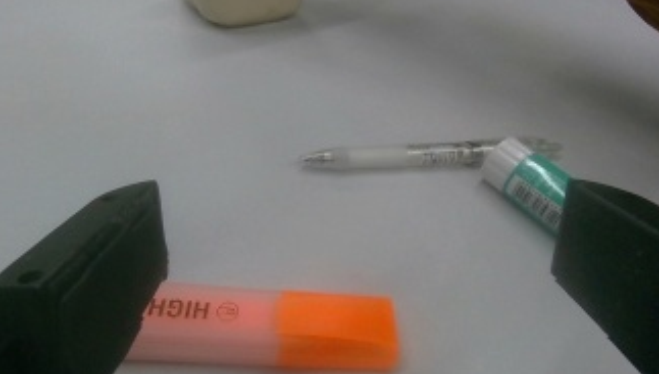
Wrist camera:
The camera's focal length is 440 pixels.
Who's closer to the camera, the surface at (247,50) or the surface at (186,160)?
The surface at (186,160).
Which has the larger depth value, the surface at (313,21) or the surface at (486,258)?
The surface at (313,21).
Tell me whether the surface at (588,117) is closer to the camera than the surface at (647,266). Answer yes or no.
No.
